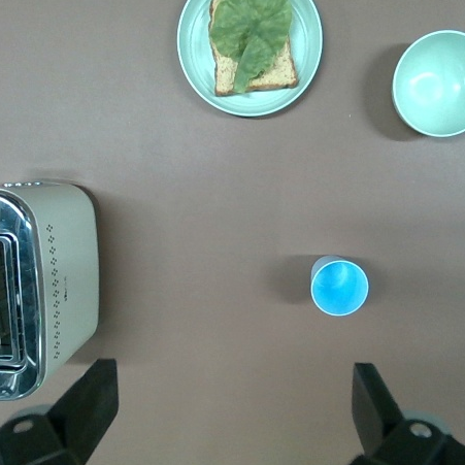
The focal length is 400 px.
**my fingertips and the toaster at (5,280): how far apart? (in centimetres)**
41.4 cm.

